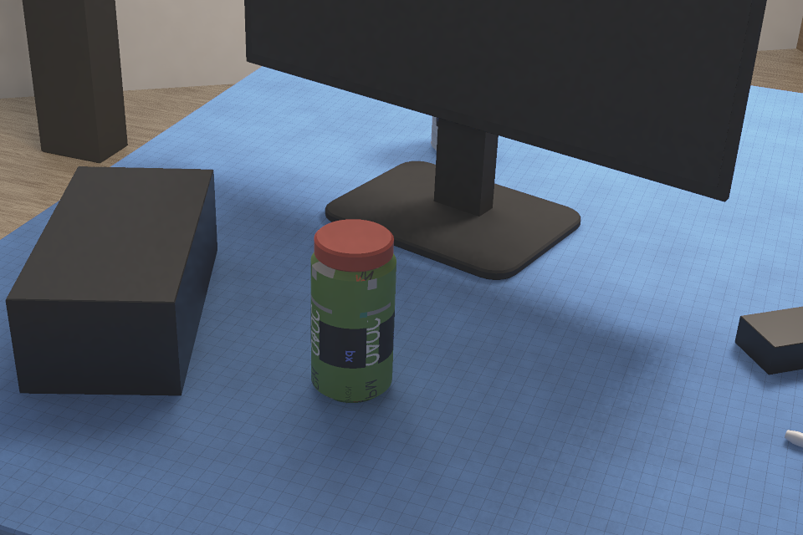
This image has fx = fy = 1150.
- What's the range from the camera to the spot at [183, 285]?
- ~88.0 cm.
- camera to the monitor at [525, 88] distance pls
- ~104.4 cm.
- From the camera, how far is the spot at [130, 268]?
- ~88.0 cm.
- Looking at this photo, what's the depth of the box at [116, 283]?
- ~86.0 cm.
- So which is further, the jar at [352, 310] or the spot at [702, 291]?
- The spot at [702, 291].
- I want to know how far the spot at [249, 27] is from the camera.
- ~121.8 cm.
- What distance separates the spot at [375, 346] from the camera?
- ~85.5 cm.
- Estimate the camera's range to the spot at [473, 361].
- ~93.6 cm.
